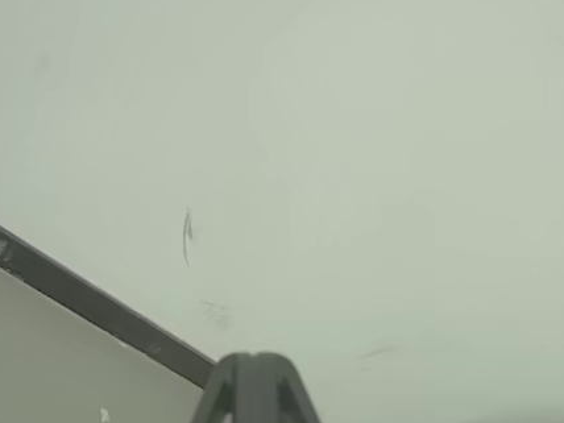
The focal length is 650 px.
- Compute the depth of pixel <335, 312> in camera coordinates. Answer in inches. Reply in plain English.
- Seen from the camera, pixel <335, 312> lies at a depth of 27.0 in.
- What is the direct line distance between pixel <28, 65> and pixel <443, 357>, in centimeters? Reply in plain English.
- Pixel <28, 65> and pixel <443, 357> are 50.9 cm apart.
